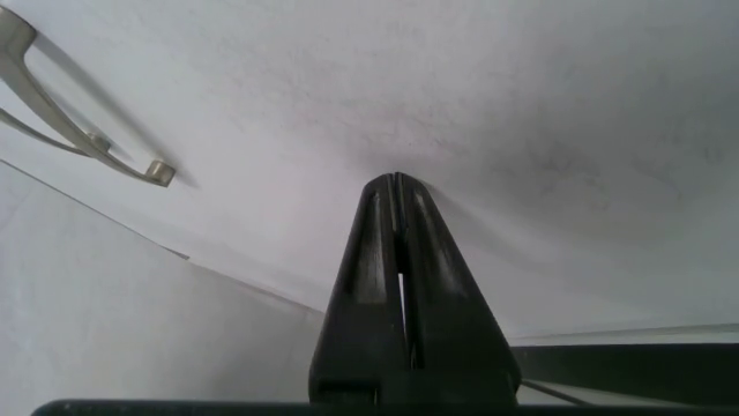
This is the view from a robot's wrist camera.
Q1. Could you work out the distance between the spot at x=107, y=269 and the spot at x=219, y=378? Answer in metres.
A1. Close to 0.398 m.

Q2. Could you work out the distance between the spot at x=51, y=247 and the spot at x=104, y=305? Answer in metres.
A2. Close to 0.218 m.

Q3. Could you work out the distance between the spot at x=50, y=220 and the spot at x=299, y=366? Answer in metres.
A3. Close to 0.758 m.

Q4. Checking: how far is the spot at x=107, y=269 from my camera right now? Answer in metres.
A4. 0.934 m, roughly.

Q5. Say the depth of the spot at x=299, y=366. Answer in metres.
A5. Roughly 0.873 m from the viewpoint.

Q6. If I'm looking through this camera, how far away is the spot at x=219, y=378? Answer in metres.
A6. Its depth is about 0.865 m.

